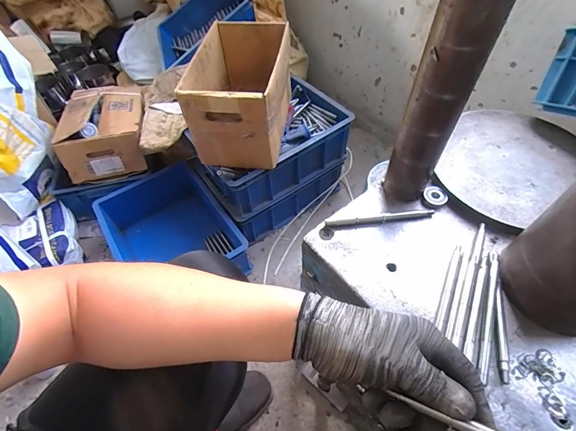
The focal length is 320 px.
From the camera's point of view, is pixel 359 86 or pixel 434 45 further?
pixel 359 86

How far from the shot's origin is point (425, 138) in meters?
0.401

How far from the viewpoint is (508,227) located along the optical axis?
453 millimetres

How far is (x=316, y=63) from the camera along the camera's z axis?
4.622ft

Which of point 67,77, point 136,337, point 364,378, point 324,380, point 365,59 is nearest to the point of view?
point 364,378

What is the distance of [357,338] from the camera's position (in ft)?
0.843

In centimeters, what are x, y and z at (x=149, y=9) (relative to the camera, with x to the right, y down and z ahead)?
(-64.3, -95.7, 147.8)

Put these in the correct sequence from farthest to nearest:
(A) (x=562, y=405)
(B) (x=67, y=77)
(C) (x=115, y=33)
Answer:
1. (C) (x=115, y=33)
2. (B) (x=67, y=77)
3. (A) (x=562, y=405)

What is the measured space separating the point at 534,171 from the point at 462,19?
32.5 centimetres

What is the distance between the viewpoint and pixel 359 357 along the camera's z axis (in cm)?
25.2

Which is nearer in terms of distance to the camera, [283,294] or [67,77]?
[283,294]

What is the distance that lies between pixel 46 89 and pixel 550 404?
5.376 feet

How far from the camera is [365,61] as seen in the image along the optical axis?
45.20 inches

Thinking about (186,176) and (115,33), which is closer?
(186,176)

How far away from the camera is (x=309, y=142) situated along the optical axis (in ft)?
2.689

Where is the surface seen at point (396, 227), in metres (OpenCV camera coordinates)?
(0.162, 0.018, 0.476)

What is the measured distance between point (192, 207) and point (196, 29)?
0.746 metres

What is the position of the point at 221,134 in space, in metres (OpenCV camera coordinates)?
(-0.147, -0.178, 0.703)

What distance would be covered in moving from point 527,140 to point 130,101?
42.27 inches

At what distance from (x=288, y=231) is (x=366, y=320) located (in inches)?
28.74

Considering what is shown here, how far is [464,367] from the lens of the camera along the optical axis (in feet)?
0.839

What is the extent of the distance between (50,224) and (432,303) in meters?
1.001

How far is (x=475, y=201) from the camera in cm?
47.2
